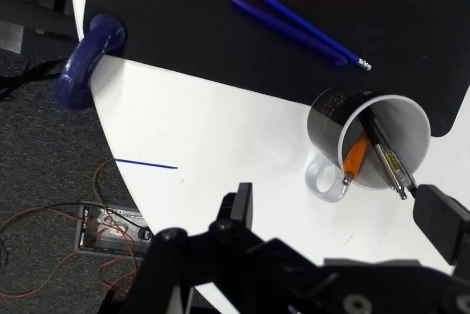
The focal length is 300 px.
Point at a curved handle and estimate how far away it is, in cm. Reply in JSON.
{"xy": [105, 37], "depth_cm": 27.2}
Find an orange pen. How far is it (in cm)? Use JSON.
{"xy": [353, 162], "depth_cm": 26.3}
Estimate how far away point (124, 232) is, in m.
1.127
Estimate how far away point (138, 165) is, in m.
0.327
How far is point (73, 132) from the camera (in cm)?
97.2
